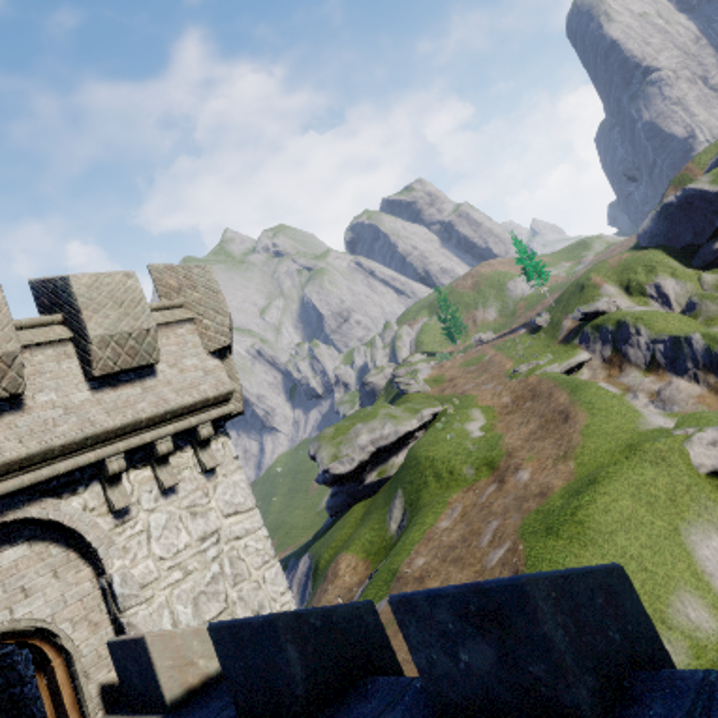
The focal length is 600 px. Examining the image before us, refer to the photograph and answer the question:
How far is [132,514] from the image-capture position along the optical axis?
10712 mm

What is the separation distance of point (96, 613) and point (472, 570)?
1076 inches

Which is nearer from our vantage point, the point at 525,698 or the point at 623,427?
the point at 525,698

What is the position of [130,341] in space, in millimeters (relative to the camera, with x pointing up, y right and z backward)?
(383, -4059, -10727)

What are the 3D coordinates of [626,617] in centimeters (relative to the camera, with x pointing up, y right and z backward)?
(-185, 197, -482)

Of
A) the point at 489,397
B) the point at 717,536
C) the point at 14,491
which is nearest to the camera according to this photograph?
the point at 14,491

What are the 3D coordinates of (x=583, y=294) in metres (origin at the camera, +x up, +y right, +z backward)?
(7.78, 25.61, -68.52)

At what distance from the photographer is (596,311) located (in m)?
61.5

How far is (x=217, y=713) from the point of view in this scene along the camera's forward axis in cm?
761

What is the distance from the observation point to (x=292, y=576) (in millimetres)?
63660

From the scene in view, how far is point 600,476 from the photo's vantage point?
3339 centimetres

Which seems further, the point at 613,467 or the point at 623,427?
the point at 623,427

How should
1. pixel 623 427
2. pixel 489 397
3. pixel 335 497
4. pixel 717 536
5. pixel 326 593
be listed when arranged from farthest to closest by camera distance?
1. pixel 335 497
2. pixel 489 397
3. pixel 326 593
4. pixel 623 427
5. pixel 717 536

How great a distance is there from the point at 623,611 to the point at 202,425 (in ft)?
28.7

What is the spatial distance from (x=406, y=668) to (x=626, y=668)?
89.9 feet

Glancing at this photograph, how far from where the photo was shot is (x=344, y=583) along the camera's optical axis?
1872 inches

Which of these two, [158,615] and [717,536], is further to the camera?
[717,536]

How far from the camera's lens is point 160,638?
8.48 metres

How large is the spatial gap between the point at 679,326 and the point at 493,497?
82.5 feet

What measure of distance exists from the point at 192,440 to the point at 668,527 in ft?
88.1

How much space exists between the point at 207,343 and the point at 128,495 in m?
3.36

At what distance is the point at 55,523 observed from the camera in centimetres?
972

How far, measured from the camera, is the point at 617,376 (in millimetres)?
53700
